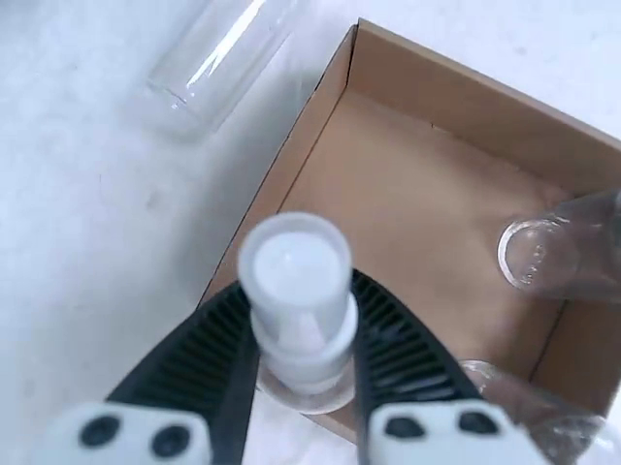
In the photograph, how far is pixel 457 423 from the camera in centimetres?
7.8

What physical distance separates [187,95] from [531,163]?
0.640 feet

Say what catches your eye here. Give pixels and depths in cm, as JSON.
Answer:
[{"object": "brown cardboard box", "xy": [441, 108], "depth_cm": 22.2}]

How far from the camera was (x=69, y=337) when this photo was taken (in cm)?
22.8

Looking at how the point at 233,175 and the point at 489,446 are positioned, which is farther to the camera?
the point at 233,175

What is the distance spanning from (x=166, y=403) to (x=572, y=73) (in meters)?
0.276

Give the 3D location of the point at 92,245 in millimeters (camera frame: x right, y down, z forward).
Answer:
(-125, 7, 237)

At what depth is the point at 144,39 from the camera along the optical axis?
0.860 ft

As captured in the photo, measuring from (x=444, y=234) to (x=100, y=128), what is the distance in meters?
0.202

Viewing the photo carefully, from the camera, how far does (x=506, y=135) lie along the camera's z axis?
0.218 meters

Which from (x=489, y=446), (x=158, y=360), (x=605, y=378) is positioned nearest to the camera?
(x=489, y=446)

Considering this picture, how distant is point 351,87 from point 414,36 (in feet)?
0.187

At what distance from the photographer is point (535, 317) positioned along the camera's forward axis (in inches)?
8.88

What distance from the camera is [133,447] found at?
0.071 metres

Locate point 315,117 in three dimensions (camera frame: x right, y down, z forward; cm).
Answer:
(-0.4, -5.7, 21.6)

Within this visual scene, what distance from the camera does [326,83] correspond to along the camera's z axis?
0.667 ft

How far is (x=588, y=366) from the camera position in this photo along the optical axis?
0.187 meters

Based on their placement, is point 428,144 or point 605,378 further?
point 428,144
